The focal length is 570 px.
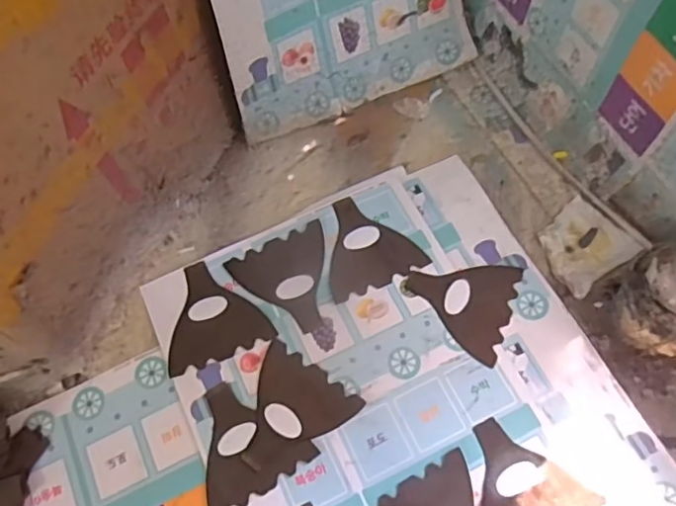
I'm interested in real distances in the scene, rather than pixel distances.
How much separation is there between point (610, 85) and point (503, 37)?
19.7cm

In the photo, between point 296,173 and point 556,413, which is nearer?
point 556,413

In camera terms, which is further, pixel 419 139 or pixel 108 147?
pixel 419 139

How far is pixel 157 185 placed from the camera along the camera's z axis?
2.409 ft

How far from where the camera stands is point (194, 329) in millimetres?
722

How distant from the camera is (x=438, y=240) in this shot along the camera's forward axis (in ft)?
2.497

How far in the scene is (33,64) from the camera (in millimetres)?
500

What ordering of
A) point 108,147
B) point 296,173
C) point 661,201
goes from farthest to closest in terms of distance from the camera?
1. point 296,173
2. point 661,201
3. point 108,147

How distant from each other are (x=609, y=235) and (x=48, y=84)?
0.675 m

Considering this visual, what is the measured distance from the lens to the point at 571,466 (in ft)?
2.101

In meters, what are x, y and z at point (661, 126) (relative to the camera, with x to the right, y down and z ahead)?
(0.371, -0.145, 0.657)

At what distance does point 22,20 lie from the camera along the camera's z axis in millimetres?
473

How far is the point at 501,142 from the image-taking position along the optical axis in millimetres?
826

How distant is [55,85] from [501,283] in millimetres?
551

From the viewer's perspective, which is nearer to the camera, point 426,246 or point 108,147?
point 108,147

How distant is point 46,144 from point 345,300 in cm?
37.7

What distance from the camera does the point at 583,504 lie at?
61.5cm

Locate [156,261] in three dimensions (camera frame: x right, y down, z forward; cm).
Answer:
(-24.3, 1.1, 77.0)

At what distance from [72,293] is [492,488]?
20.62 inches

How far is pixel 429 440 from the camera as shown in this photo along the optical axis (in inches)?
26.07

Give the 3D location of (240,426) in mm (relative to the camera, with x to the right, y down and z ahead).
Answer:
(-114, 203, 672)

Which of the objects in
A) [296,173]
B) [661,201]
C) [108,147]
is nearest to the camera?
[108,147]

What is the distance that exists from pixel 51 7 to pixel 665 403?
2.488 feet
